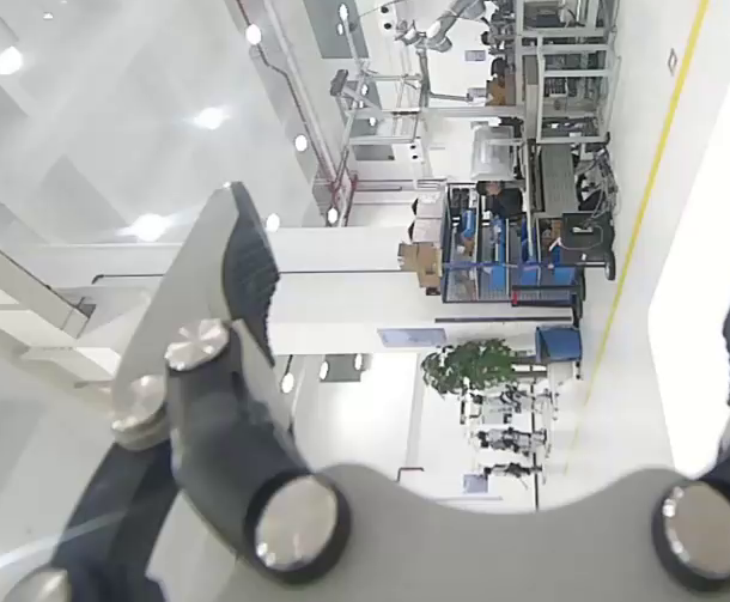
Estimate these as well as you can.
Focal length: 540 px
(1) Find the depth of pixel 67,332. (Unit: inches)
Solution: Roughly 226.8 inches.
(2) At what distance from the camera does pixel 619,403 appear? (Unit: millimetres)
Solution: Roughly 3946 millimetres.
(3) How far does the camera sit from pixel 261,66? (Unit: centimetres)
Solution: Roughly 704.7 centimetres.
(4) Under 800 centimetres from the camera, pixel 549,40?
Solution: Yes.
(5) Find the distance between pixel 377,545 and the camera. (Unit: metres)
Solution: Roughly 0.068 metres.
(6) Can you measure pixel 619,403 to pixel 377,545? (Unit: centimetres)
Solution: Roughly 437.0 centimetres.
